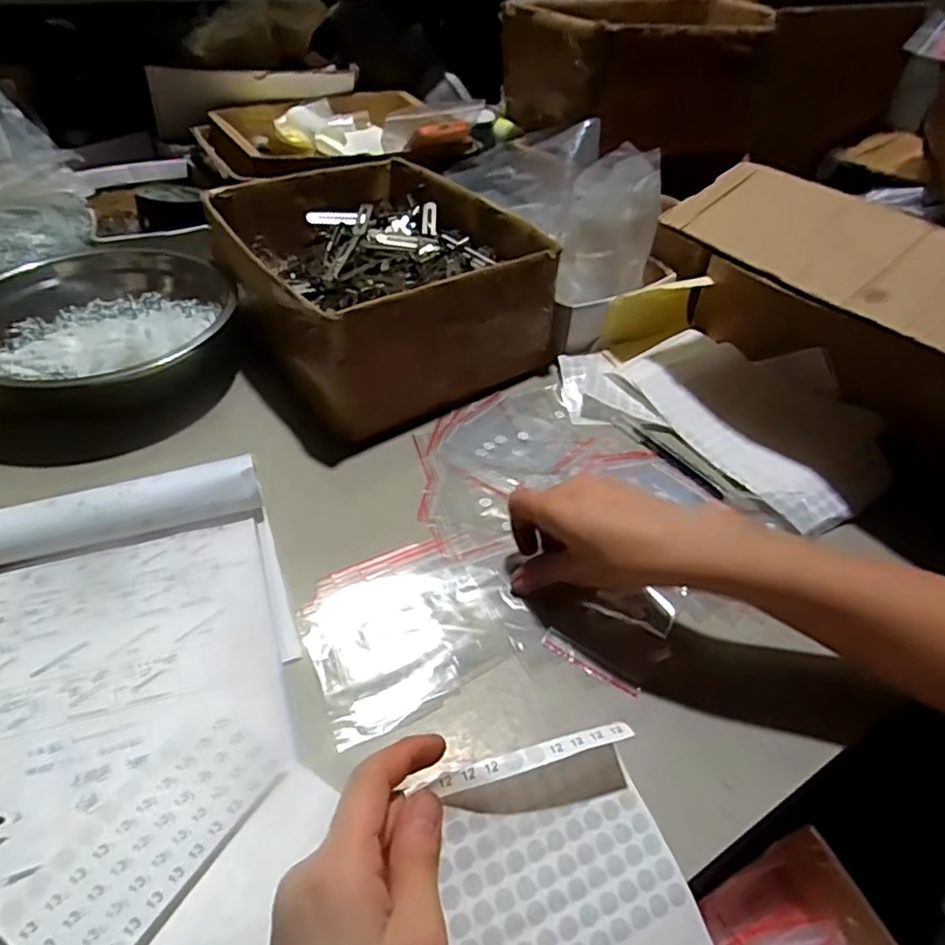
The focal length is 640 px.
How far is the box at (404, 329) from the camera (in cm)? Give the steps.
Endpoints: (213, 253), (560, 253)
Real size ≈ 36.9 cm
Size in the image = 560 − 213 = 347 px
Distance from the camera = focal length × real size / size in the image = 640 × 36.9 / 347 = 68.1 cm
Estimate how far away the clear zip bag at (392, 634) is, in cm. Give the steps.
Endpoints: (305, 654), (502, 579)
Real size ≈ 14.4 cm
Size in the image = √((502 − 305)² + (654 − 579)²) = 211 px
Distance from the camera = focal length × real size / size in the image = 640 × 14.4 / 211 = 43.7 cm
